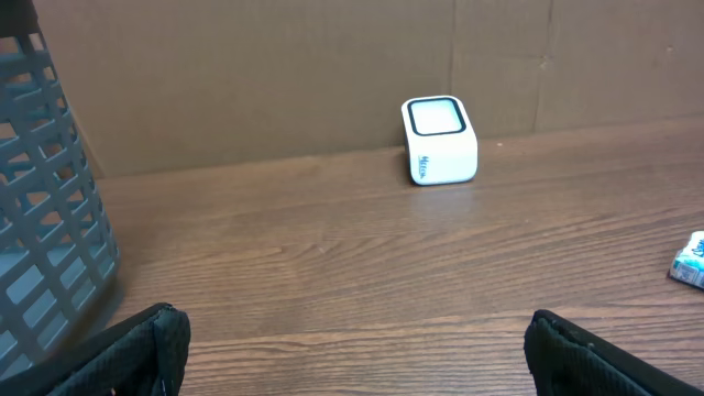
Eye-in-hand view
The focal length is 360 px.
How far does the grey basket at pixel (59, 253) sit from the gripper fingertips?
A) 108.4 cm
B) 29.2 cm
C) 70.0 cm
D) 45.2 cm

B) 29.2 cm

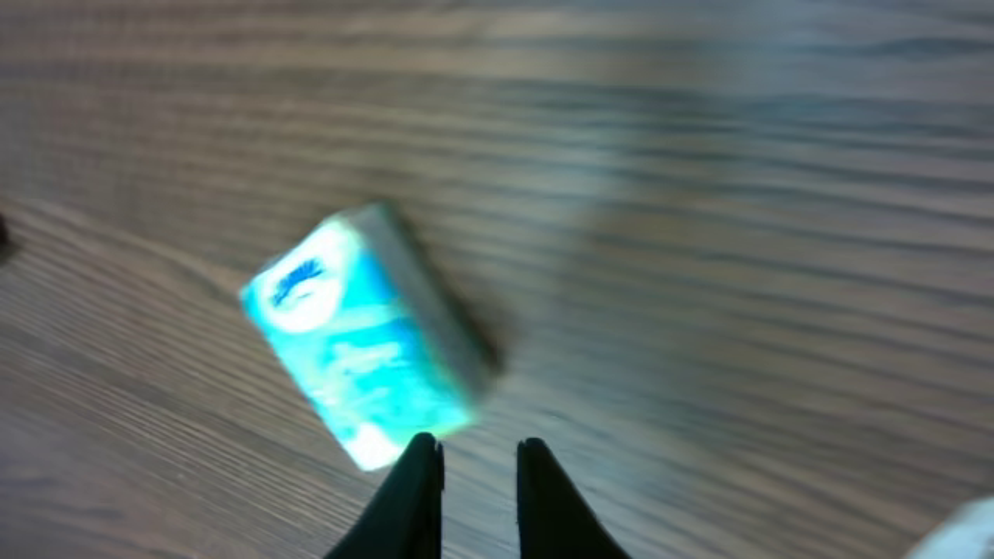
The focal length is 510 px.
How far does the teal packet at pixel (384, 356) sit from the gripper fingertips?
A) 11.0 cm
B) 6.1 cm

B) 6.1 cm

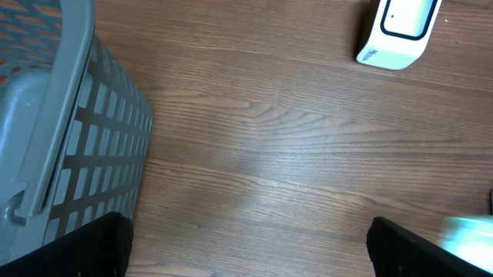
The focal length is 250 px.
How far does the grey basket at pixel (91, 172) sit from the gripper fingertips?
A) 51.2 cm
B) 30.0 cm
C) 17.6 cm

C) 17.6 cm

